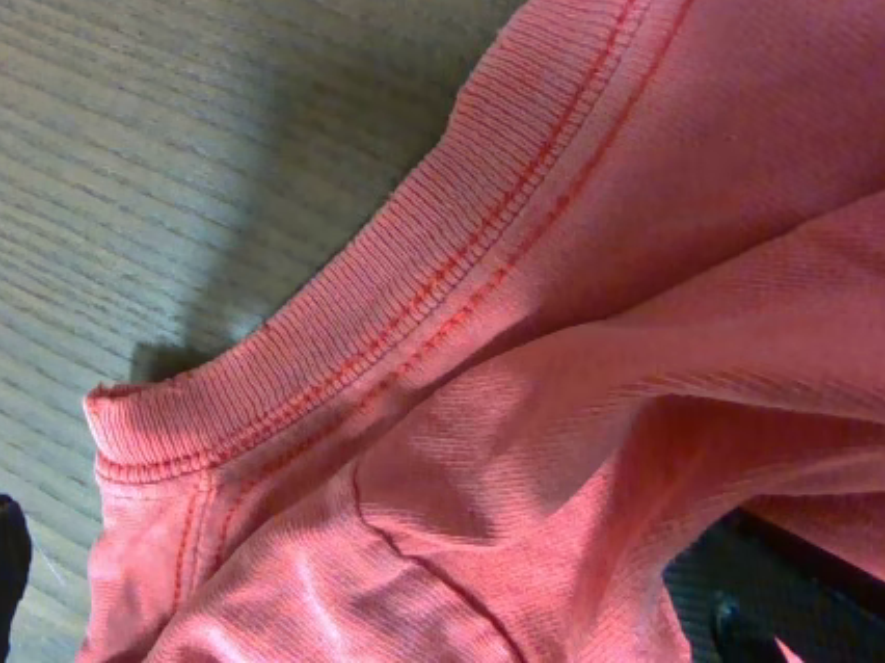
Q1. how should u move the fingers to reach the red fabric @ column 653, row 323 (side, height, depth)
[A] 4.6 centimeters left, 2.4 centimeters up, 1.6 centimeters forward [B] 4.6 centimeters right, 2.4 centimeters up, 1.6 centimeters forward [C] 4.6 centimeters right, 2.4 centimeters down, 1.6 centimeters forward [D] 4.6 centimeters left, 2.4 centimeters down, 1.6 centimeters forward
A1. [B] 4.6 centimeters right, 2.4 centimeters up, 1.6 centimeters forward

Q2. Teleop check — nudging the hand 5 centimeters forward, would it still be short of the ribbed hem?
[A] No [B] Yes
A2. [A] No

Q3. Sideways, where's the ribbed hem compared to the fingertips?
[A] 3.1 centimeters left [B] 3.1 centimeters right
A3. [A] 3.1 centimeters left

